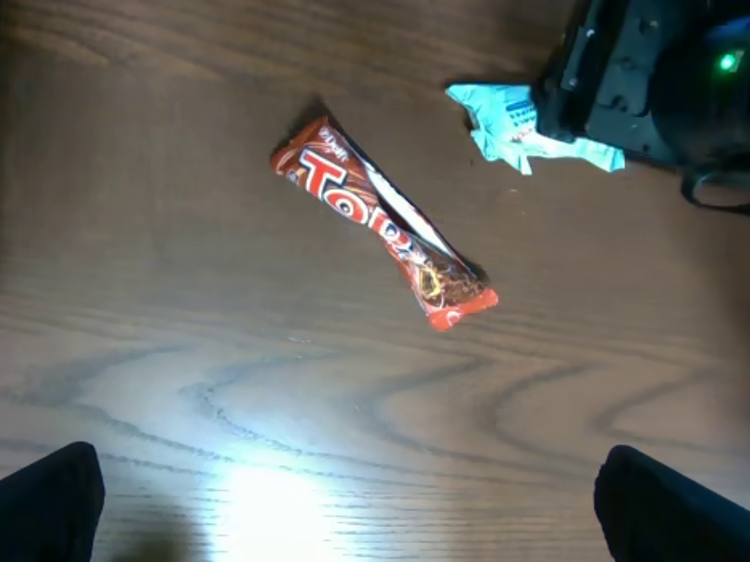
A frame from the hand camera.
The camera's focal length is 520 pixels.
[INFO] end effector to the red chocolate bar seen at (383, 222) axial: 24.5cm.
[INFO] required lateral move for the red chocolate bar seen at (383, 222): Right.
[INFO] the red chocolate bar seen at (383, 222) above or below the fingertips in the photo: Above.
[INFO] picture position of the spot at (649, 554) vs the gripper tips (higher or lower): Lower.
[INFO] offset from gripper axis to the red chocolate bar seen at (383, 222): 2.3cm right, then 3.5cm down.
